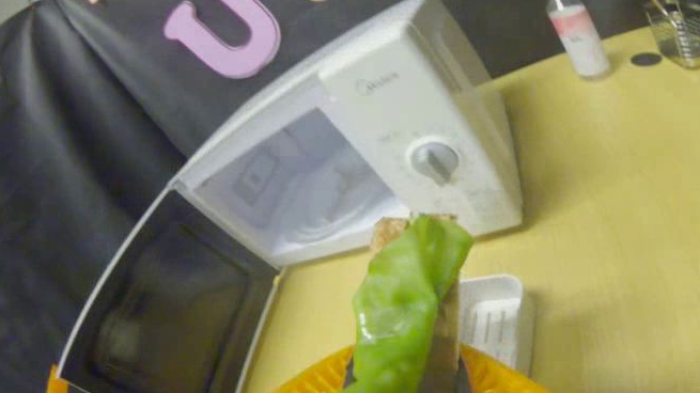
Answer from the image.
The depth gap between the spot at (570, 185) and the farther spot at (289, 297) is 192 mm.
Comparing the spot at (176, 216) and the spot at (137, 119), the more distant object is the spot at (137, 119).
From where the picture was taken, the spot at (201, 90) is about 802 mm away.
